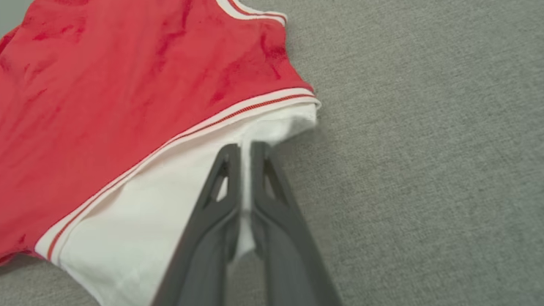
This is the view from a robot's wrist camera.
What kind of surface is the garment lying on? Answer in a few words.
On a plain grey surface
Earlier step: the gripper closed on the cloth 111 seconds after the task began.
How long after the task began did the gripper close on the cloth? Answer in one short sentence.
The gripper closed on the cloth 111 seconds after the task began.
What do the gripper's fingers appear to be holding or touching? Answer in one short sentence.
The gripper appears to be pinching the white part of the fabric.
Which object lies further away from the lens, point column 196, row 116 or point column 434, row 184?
point column 196, row 116
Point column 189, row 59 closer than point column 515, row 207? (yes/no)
No
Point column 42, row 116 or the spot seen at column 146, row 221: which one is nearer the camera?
spot seen at column 146, row 221
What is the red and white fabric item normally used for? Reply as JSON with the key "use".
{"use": "wearing as clothing"}
